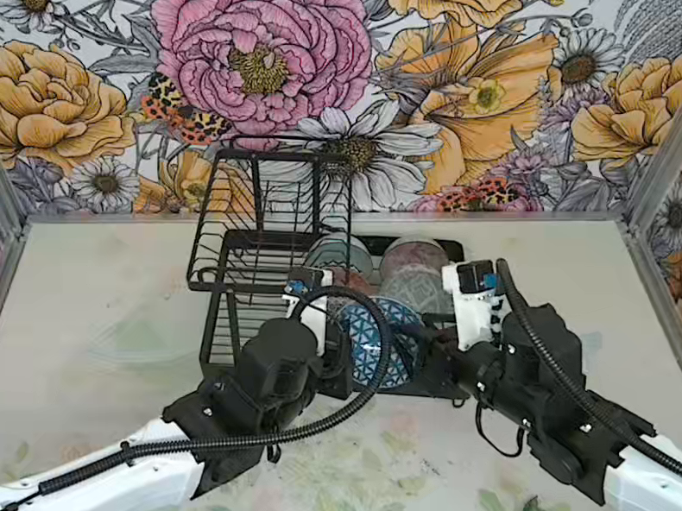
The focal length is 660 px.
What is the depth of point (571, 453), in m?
0.583
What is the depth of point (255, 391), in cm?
58.8
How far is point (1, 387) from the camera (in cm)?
100.8
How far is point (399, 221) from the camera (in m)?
1.293
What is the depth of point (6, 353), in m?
1.050
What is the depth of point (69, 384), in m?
1.010
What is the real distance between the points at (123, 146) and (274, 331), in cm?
69.2
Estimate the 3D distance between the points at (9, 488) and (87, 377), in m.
0.563
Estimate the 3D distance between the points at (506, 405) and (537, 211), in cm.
73.3
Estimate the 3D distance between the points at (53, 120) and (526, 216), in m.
0.896
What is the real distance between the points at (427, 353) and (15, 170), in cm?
86.7
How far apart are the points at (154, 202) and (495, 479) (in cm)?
77.8
